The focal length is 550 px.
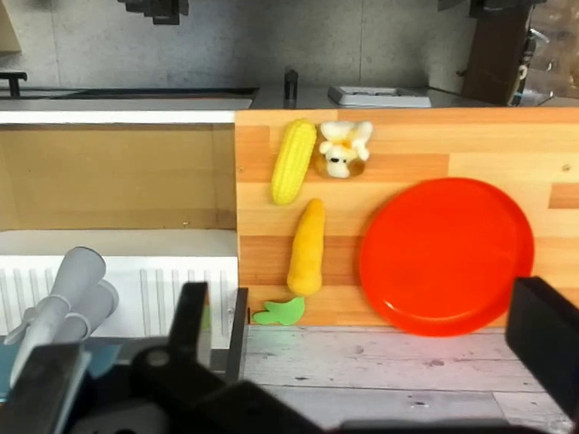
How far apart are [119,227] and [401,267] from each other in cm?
35.3

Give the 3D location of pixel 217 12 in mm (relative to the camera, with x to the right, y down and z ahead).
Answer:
(-145, -409, 1121)

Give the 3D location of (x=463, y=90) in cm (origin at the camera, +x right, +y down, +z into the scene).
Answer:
(33.7, -24.7, 110.2)

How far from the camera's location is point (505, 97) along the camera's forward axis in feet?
2.554

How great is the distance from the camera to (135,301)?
2.091 ft

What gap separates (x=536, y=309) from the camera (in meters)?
0.148

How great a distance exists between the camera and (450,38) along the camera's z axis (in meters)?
1.129

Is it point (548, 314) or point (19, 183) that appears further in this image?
point (19, 183)

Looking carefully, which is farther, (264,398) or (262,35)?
(262,35)

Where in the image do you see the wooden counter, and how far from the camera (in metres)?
(569, 148), 0.584 metres

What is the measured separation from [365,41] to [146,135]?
625 millimetres

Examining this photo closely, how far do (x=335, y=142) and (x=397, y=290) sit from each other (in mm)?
192

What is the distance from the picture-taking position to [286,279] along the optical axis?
2.054 feet

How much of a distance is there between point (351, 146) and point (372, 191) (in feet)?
0.252

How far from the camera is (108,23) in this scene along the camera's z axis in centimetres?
113.0

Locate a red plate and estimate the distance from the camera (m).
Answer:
[448,258], 0.614 m

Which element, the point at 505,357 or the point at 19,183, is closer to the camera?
the point at 505,357

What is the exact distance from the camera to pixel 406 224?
603 mm

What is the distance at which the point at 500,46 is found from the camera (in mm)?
881

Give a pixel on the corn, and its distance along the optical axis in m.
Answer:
(295, 162), 0.545 m
